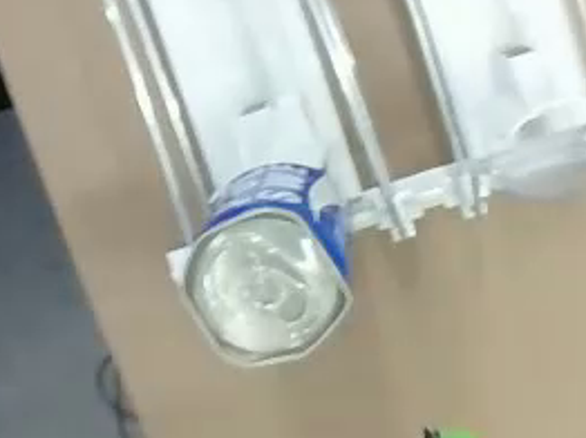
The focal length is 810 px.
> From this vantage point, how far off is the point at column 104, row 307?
40.5 centimeters
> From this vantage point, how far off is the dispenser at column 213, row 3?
36.0 centimeters
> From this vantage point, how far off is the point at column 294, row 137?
35.4 centimeters
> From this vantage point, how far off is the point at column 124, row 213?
39.2 centimeters
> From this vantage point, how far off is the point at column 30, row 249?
137.9 centimeters
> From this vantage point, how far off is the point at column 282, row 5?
35.8 centimeters
